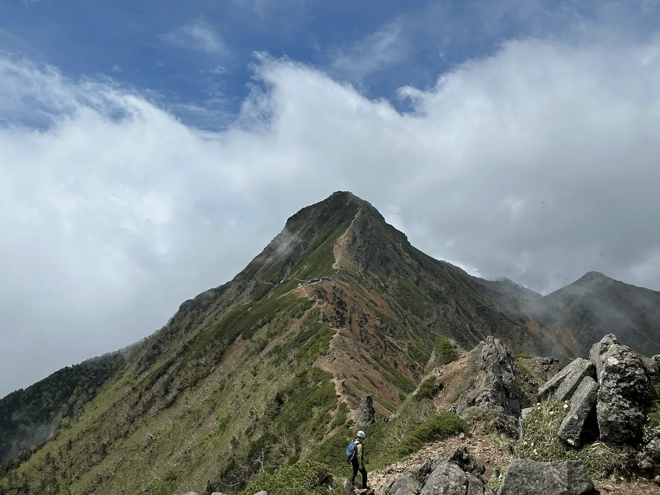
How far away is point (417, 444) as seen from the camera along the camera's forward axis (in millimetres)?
22188

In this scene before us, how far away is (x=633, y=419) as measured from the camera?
12477 millimetres

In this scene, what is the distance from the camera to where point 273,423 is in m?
58.9

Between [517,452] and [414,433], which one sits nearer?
[517,452]

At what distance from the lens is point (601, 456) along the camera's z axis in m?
12.7

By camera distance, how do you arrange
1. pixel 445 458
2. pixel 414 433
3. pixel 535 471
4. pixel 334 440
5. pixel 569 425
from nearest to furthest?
pixel 535 471 < pixel 569 425 < pixel 445 458 < pixel 414 433 < pixel 334 440

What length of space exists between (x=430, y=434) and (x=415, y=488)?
29.3 ft

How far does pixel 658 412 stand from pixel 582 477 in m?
3.46

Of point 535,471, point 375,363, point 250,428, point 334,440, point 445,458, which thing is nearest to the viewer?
point 535,471

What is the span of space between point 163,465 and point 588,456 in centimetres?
8235

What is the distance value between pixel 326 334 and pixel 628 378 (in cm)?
6726

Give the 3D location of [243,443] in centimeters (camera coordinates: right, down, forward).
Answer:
(-1192, 2715, 5888)

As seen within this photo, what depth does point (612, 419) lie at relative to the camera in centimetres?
1264

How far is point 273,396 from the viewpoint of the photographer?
66.8 metres

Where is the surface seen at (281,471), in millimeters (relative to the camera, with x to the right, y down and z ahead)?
(-1805, 8405, 15945)

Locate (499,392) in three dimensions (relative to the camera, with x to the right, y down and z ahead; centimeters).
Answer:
(1245, 1071, 3131)

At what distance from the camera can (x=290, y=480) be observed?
49.5 feet

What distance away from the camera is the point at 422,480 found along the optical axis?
49.8ft

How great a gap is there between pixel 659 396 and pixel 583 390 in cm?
196

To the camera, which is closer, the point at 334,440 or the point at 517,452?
the point at 517,452

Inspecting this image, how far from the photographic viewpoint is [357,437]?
16938 mm

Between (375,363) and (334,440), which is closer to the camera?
(334,440)

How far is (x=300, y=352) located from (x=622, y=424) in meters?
67.3
